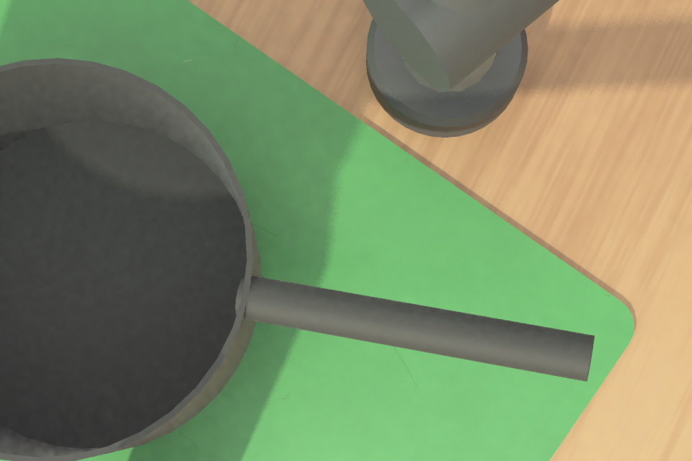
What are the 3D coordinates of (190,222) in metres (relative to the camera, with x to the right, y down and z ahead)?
(-0.089, -0.004, 0.779)

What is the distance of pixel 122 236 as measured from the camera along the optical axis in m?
0.777

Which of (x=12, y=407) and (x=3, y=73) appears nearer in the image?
(x=3, y=73)

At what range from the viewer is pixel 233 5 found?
805mm

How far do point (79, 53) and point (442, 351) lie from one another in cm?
30.1

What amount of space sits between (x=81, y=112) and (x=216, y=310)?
13.5cm

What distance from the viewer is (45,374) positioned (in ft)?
2.512

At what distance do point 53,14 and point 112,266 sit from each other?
0.510 ft

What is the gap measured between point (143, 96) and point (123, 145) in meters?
0.089

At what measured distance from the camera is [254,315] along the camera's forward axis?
0.663 m

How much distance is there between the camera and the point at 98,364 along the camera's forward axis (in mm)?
767

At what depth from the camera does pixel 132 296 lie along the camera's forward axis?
0.772 metres

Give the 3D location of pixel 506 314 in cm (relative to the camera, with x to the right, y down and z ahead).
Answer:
(9.1, 4.8, 77.4)

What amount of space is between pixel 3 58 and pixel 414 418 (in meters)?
0.318

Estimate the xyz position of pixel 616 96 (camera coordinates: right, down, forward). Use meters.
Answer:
(0.159, -0.079, 0.796)

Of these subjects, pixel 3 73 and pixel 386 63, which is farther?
pixel 386 63

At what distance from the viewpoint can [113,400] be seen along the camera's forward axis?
2.505 ft

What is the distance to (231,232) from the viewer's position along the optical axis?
0.778 m

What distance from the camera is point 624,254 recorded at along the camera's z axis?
2.566ft

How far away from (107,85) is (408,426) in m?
0.252
